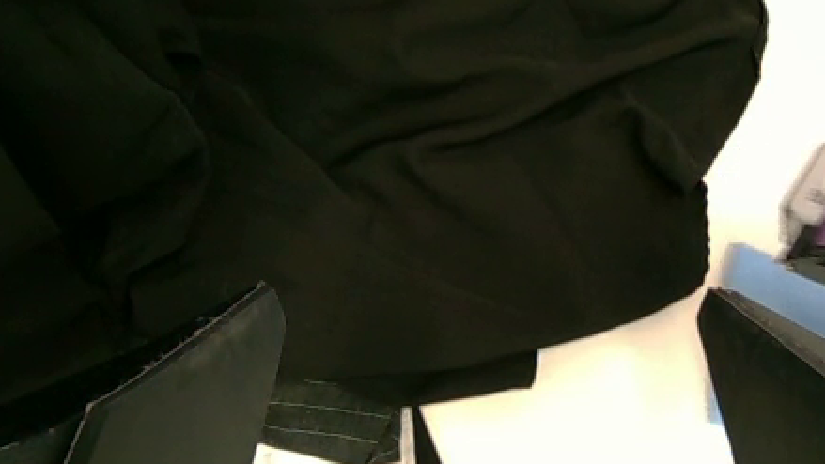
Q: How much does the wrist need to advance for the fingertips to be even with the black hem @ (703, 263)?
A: Close to 15cm.
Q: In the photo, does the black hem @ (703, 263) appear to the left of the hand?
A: no
